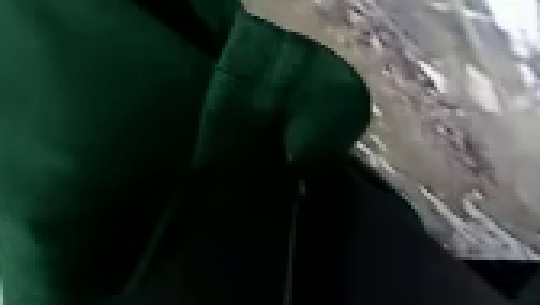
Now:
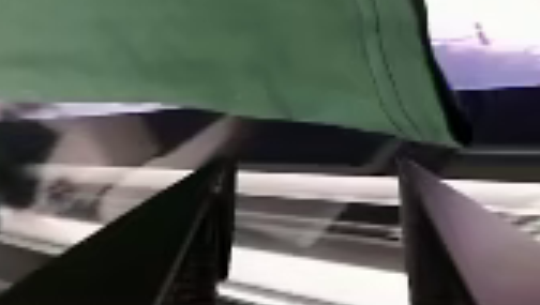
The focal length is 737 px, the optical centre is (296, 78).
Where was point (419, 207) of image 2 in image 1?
on the gripper
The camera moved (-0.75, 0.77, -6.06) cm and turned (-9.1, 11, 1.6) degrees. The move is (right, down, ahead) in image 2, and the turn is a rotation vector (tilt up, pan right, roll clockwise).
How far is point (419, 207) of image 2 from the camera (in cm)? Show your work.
Same point in image 1: it moves with the camera, so can't triangulate
Depth by eye ≈ 14.2 cm
